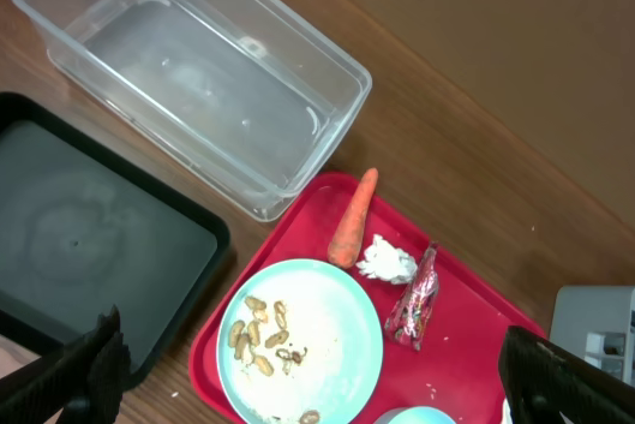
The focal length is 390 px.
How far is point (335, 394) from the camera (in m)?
0.427
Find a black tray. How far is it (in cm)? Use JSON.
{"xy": [66, 238], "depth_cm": 39.0}
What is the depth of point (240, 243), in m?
0.447
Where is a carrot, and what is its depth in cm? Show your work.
Pixel: (343, 250)
Opposite edges: (337, 264), (377, 174)
Span in pixels = sqrt((377 - 337)^2 + (264 - 174)^2) = 98 px
Actual span: about 12.4 cm
Depth = focal length * actual span / span in pixels = 390 * 12.4 / 98 = 49.3 cm
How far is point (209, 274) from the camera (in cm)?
40.5
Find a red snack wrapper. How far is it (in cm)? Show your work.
Pixel: (411, 314)
Opposite edges: (400, 343), (433, 242)
Span in pixels = sqrt((433 - 400)^2 + (343 - 242)^2) = 106 px
Actual span: about 13.2 cm
Depth = focal length * actual span / span in pixels = 390 * 13.2 / 106 = 48.6 cm
